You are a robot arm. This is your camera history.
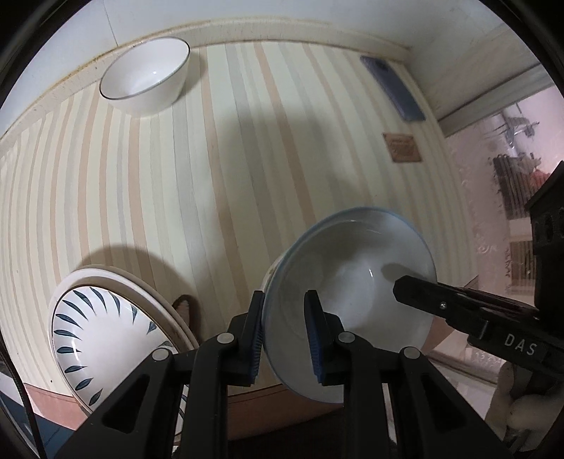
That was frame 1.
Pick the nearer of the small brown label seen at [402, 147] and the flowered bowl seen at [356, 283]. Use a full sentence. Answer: When the small brown label seen at [402, 147] and the flowered bowl seen at [356, 283] are compared by distance to the camera, the closer is the flowered bowl.
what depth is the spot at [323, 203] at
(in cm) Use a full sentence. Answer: The estimated depth of the spot at [323, 203] from the camera is 23.3 centimetres.
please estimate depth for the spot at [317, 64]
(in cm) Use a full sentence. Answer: The range from the camera to the spot at [317, 64] is 25.1 centimetres.
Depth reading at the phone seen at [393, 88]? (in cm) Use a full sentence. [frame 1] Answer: The depth at the phone seen at [393, 88] is 27.8 centimetres.
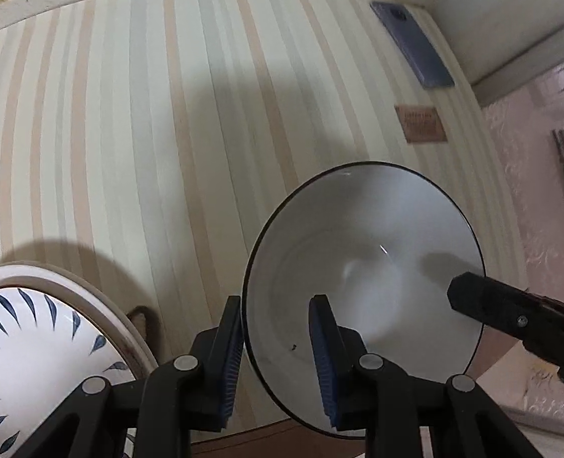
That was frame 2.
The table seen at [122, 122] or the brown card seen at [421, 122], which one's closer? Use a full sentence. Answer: Checking the brown card seen at [421, 122] against the table seen at [122, 122], the one with less depth is the table.
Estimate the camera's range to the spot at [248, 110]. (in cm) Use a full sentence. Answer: From the viewpoint of this photo, the spot at [248, 110] is 26.3 centimetres away.
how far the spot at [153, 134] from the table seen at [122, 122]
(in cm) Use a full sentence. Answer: From the spot at [153, 134] to the table seen at [122, 122] it is 3.1 centimetres.
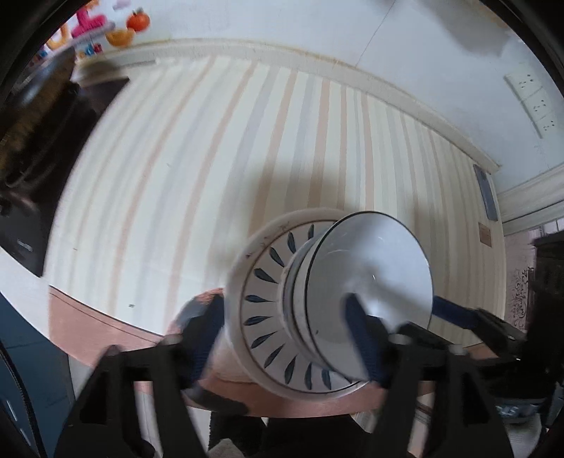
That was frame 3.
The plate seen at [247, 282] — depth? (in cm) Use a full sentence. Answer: In camera coordinates, the plate seen at [247, 282] has a depth of 19.1 centimetres.
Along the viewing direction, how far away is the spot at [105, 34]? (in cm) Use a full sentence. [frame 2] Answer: The spot at [105, 34] is at a depth of 23.1 centimetres.
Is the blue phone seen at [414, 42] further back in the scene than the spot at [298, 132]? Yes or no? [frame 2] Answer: yes
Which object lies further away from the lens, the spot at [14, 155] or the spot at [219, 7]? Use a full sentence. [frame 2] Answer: Ranking the spot at [14, 155] and the spot at [219, 7] by depth, the farther comes out as the spot at [219, 7].
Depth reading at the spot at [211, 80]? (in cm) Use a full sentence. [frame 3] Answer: The distance from the camera to the spot at [211, 80] is 28.5 centimetres.
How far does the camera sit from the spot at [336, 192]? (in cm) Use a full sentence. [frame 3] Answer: The spot at [336, 192] sits 27.9 centimetres from the camera.
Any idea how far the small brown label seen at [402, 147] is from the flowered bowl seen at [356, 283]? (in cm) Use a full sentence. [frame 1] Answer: A straight line from the small brown label seen at [402, 147] to the flowered bowl seen at [356, 283] would be 24.1 centimetres long.
